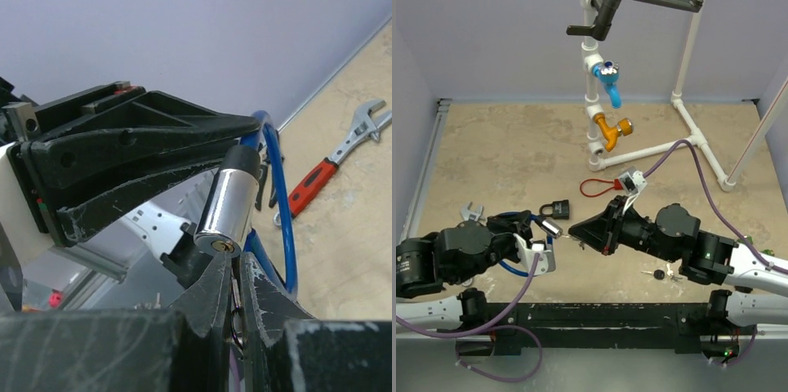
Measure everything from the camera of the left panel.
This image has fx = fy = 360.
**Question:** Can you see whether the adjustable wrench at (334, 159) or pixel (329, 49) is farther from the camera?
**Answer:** pixel (329, 49)

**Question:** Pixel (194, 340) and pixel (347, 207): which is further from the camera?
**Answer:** pixel (347, 207)

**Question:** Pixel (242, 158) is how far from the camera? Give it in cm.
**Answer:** 18.1 centimeters

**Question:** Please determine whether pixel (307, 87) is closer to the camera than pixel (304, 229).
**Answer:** no

